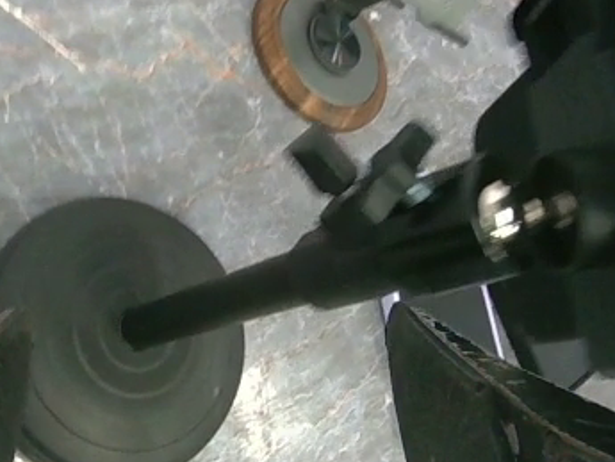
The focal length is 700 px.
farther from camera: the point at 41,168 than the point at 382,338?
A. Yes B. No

B. No

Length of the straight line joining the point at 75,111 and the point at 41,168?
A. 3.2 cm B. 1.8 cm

A. 3.2 cm

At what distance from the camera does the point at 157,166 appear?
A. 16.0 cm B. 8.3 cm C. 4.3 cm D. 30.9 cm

D. 30.9 cm

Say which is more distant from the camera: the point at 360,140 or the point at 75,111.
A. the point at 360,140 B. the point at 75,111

A. the point at 360,140

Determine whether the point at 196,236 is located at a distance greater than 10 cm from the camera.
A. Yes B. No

A. Yes

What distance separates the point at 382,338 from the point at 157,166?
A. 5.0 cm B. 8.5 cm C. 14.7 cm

C. 14.7 cm

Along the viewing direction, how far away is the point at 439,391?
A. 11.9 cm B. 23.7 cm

A. 11.9 cm

